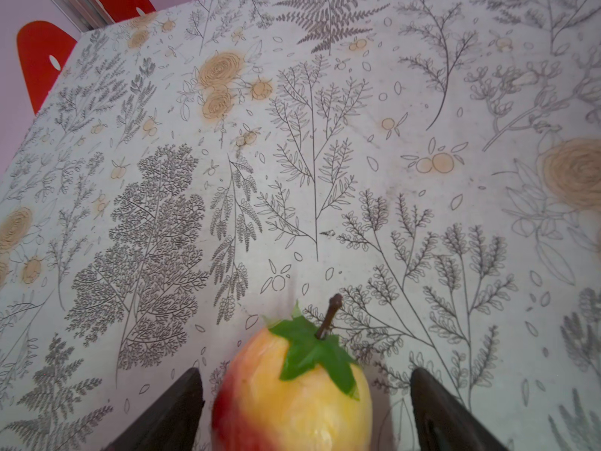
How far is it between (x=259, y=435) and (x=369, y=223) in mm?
102

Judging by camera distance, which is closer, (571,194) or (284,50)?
(571,194)

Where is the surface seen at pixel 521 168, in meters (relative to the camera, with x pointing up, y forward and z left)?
(0.028, 0.128, -0.115)

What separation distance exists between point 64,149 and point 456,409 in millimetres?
357

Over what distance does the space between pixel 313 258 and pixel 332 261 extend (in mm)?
11

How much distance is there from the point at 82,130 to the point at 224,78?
157mm

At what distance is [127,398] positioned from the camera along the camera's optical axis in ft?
0.469

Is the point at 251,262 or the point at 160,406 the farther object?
the point at 251,262

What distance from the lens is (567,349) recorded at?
0.096 m

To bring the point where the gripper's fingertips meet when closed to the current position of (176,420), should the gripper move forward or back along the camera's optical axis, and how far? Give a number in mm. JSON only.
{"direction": "back", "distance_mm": 26}

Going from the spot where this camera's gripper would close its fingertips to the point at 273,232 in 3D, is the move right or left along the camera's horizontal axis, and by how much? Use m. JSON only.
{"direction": "left", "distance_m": 0.019}

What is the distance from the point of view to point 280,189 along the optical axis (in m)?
0.166

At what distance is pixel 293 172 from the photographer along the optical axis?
16.8 centimetres

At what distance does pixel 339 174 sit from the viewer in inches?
6.19

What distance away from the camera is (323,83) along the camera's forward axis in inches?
7.49

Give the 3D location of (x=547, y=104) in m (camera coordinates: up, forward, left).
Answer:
(0.063, 0.137, -0.137)

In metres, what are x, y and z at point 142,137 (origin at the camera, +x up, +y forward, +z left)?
(0.072, 0.230, 0.139)

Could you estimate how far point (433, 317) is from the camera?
0.114 metres

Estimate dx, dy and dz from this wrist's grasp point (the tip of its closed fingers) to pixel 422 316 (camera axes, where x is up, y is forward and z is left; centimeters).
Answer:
(1.4, 2.3, -5.5)

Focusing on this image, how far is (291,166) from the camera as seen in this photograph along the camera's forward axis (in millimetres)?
170

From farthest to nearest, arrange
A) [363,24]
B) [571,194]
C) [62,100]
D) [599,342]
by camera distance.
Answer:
[62,100] → [363,24] → [571,194] → [599,342]

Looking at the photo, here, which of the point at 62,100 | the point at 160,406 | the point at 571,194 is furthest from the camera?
the point at 62,100

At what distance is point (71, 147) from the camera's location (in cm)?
25.7

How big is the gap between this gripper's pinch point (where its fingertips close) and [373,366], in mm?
38

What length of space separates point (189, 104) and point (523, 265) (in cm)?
25.9

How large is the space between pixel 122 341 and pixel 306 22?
10.50 inches
